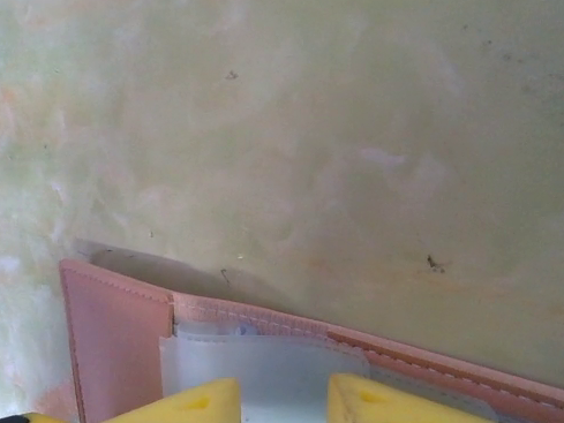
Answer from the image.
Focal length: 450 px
The estimated distance from the surface at (437, 22) to the surface at (24, 296) is 7.4 inches.
In this image, the depth of the surface at (145, 302) is roughly 4.9 inches.
The distance between the lens and the surface at (203, 227) is 4.5 inches.
Going straight from the surface at (145, 302) to the surface at (123, 294) covers 0.4 inches.
The distance of the surface at (127, 391) from the surface at (203, 227) is about 2.5 inches.
The estimated depth of the surface at (24, 296) from the camera is 7.4 inches.
Between the surface at (437, 22) and the surface at (123, 294), the one closer to the camera is the surface at (437, 22).
From the viewpoint of this photo, the surface at (127, 391) is 5.5 inches away.
